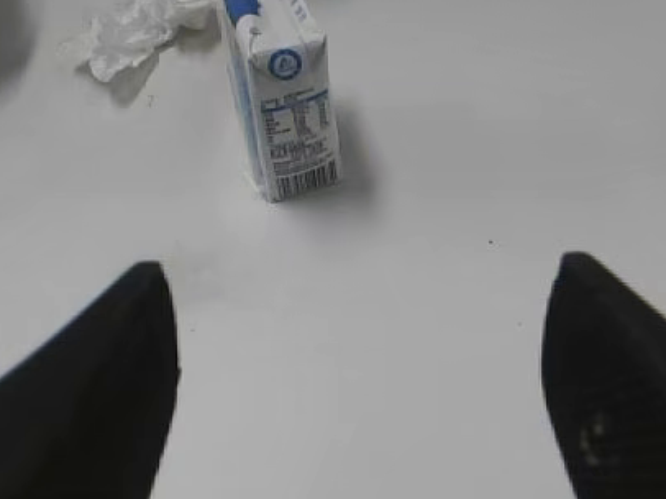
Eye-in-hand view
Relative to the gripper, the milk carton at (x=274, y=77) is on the left.
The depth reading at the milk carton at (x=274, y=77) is thirty-three centimetres.
